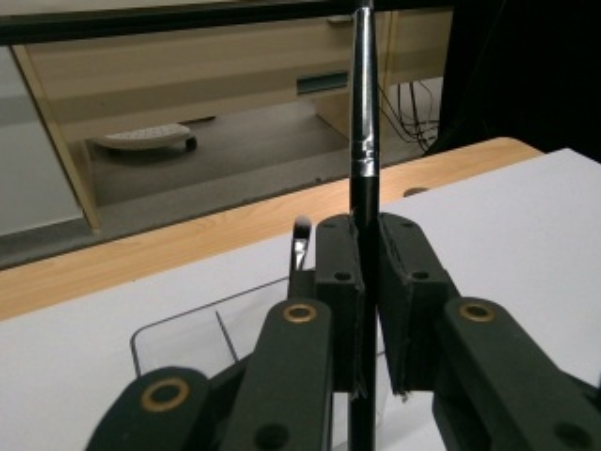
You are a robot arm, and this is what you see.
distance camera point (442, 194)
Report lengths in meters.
0.481
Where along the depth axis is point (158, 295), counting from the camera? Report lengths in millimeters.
364
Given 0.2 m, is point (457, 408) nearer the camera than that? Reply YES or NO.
YES
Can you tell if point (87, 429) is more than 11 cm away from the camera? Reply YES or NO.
YES
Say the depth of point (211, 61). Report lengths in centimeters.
132.1
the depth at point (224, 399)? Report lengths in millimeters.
67
